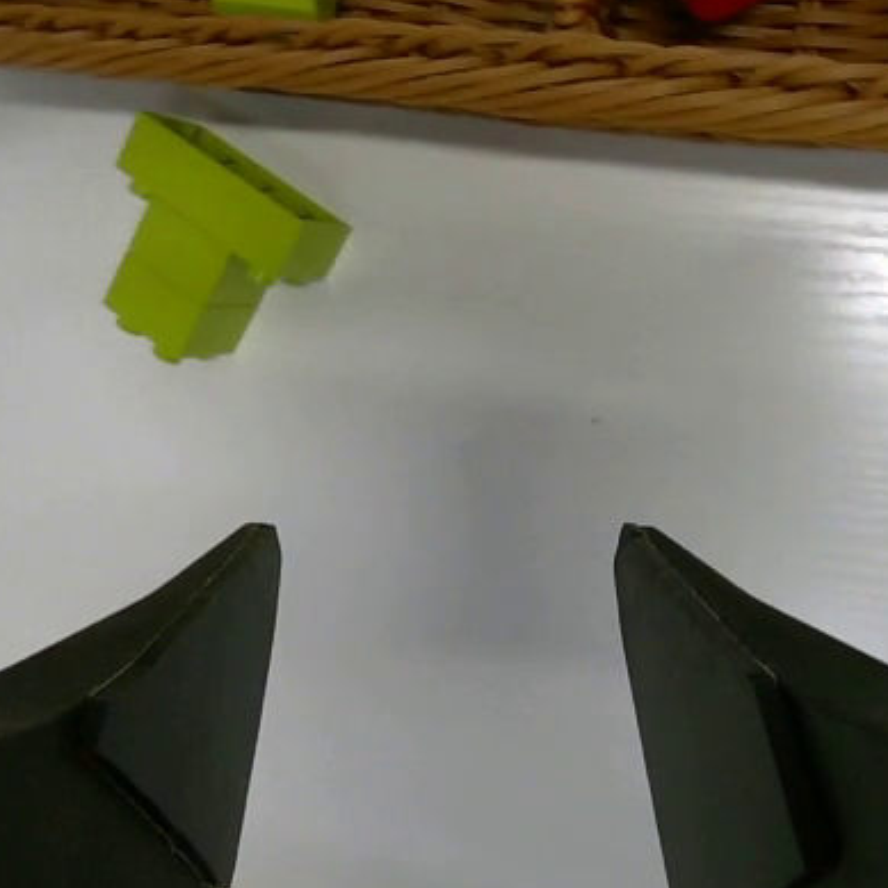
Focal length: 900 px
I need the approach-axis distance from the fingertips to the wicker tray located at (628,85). 4 in
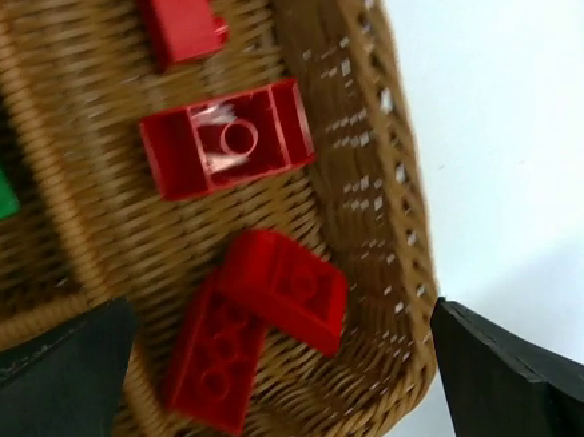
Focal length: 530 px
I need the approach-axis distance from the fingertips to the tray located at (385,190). 3 in
